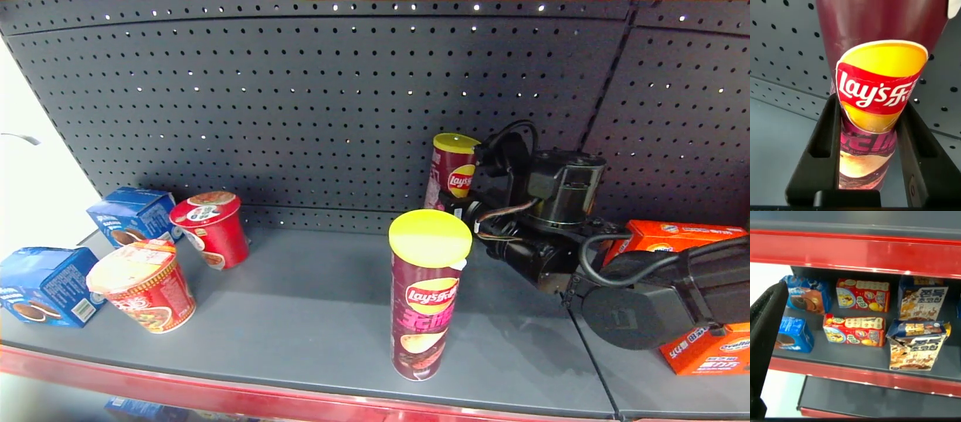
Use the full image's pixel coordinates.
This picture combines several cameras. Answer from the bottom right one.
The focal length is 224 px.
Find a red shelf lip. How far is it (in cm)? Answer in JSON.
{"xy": [857, 244], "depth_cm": 23.5}
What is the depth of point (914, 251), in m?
0.23
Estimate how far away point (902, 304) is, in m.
0.55
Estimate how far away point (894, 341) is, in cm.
43.6
